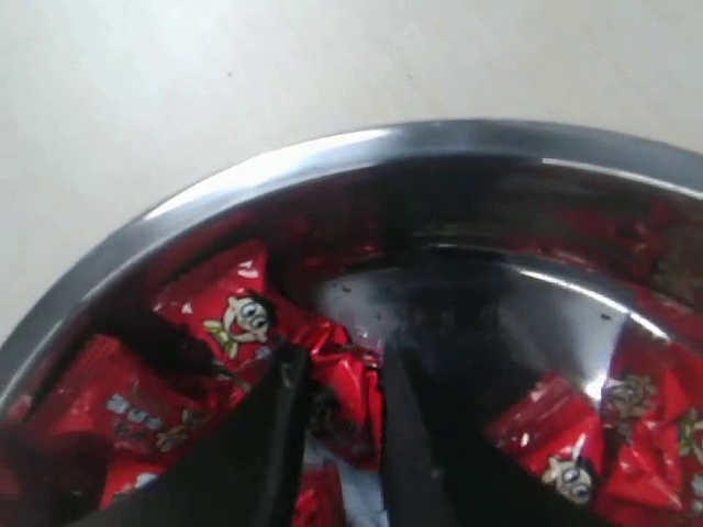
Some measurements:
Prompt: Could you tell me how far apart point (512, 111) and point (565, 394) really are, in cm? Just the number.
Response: 7.0

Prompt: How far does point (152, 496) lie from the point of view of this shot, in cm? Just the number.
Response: 6.4

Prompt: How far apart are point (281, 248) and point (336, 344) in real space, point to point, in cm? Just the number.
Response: 2.7

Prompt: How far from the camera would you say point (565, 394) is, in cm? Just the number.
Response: 12.5

